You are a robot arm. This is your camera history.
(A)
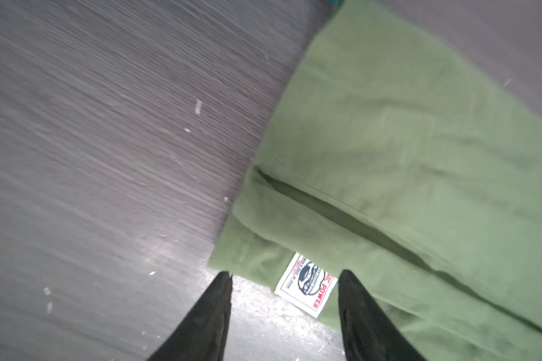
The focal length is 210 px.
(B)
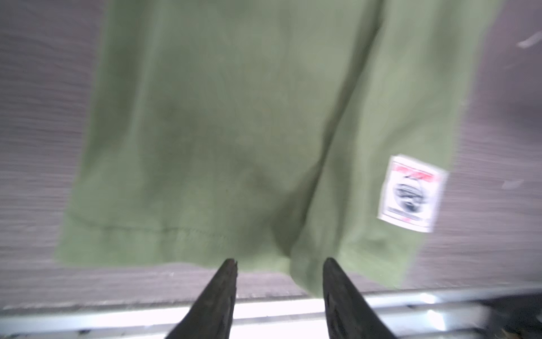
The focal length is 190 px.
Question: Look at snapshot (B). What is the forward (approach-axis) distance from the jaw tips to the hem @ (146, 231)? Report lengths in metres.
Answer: 0.030 m

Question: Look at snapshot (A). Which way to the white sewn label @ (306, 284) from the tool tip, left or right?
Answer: right

